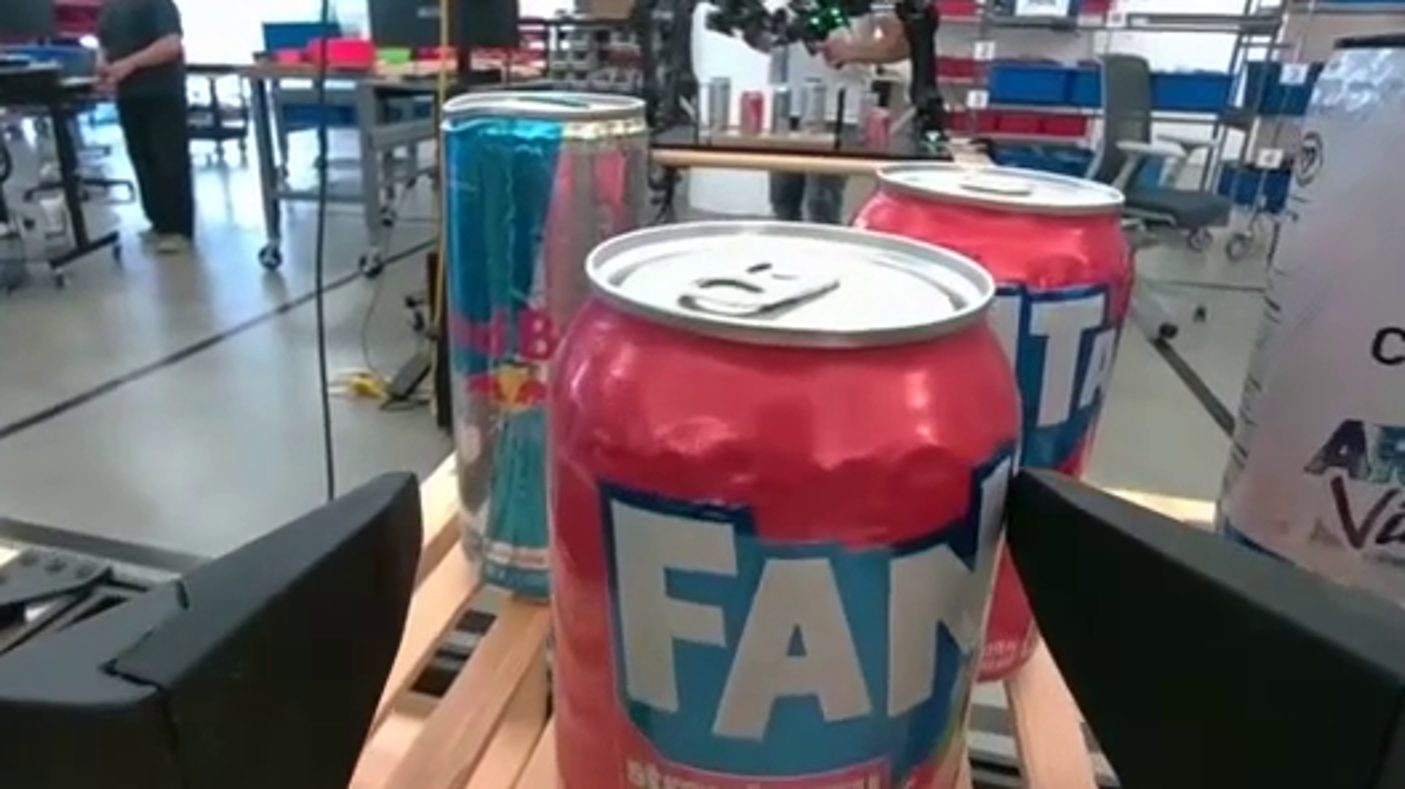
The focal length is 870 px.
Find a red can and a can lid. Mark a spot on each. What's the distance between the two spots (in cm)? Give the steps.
Red can: at (785, 398), depth ≈ 9.6 cm
Can lid: at (771, 283), depth ≈ 11.1 cm
Gap across the image ≈ 1.4 cm
Depth gap = 11.1 − 9.6 = 1.5 cm
Straight-line distance = √(gap across the image² + depth gap²) = √(1.4² + 1.5²) = 2.1 cm
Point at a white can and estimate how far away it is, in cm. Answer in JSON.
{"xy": [1382, 326], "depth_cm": 16.4}
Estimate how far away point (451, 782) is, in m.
0.187
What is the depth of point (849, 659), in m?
0.102
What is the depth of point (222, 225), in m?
5.053
